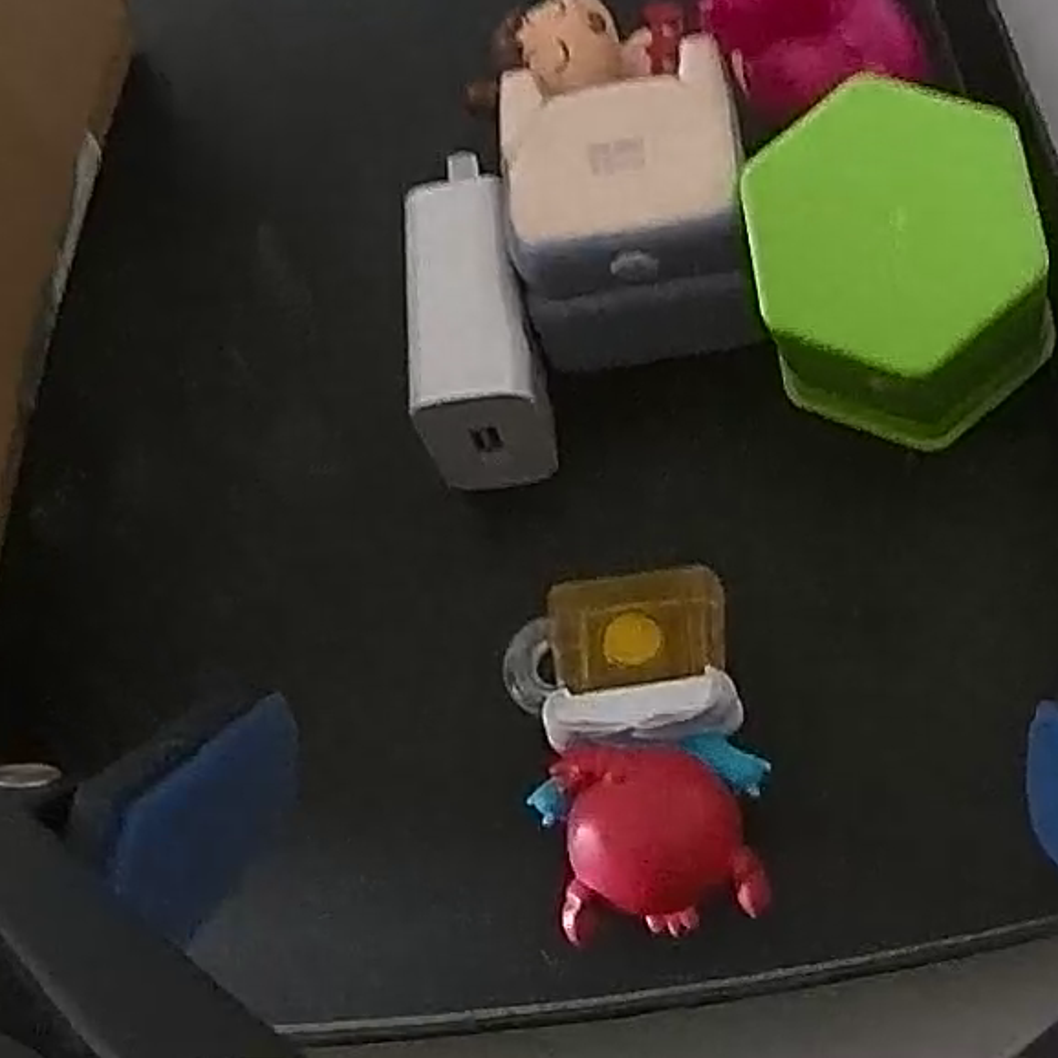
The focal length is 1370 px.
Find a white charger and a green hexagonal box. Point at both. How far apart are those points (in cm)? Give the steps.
White charger: at (473, 361), depth ~ 20.2 cm
Green hexagonal box: at (894, 251), depth ~ 18.4 cm
Gap in the image plane ~ 6.2 cm
Depth gap = 20.2 - 18.4 = 1.8 cm
Distance = sqrt(gap in the image plane**2 + depth gap**2) = sqrt(6.2**2 + 1.8**2) = 6.5 cm
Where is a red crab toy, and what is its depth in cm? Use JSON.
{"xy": [656, 817], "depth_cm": 17.5}
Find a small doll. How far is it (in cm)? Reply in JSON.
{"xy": [561, 48], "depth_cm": 23.6}
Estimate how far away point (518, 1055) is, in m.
0.176
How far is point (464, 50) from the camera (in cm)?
27.3
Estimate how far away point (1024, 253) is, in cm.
18.0
